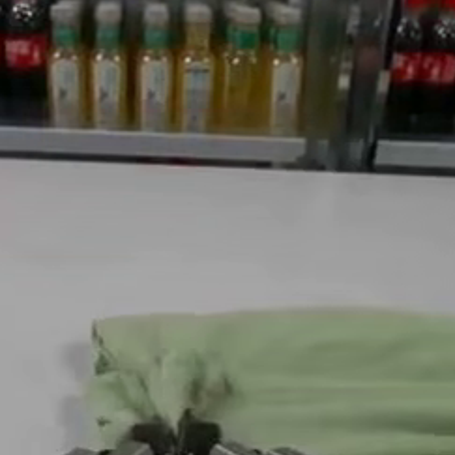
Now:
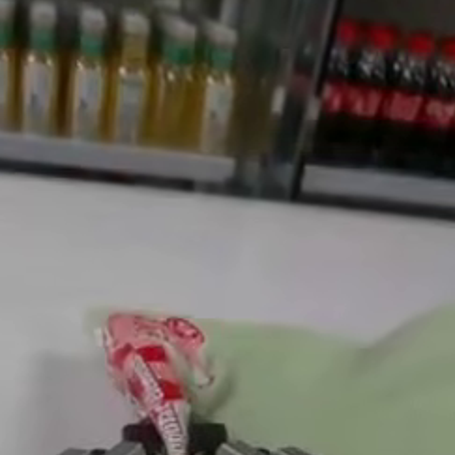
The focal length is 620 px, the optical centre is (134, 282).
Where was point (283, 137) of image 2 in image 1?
[353, 112]
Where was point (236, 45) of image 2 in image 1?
[302, 24]
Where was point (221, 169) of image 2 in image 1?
[293, 149]
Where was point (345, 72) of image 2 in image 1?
[417, 38]
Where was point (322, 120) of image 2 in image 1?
[394, 91]
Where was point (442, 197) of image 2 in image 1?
out of view
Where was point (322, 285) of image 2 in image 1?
[367, 247]
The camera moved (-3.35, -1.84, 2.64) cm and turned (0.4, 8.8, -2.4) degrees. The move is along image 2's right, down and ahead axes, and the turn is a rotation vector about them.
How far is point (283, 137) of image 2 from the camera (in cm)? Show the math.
Same point in image 1: (353, 112)
Lens distortion: small
With the camera's turn undone = (353, 112) rotated by (-0.4, -8.8, 2.4) degrees = (257, 131)
Disparity in x = 257 - 283 = -26 px
Pixels from centre = 257 - 134 = 123 px
Depth = (focal length × move right - pixels from centre × move ahead) / disparity = (620 × (-3.35) - 123 × 2.64) / (-26) = (-2077 - 324.72) / (-26) = -2401.72 / (-26) = 92.4 cm
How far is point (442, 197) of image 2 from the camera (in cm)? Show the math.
Same point in image 1: out of view, so can't triangulate
Estimated depth ≈ 111.1 cm
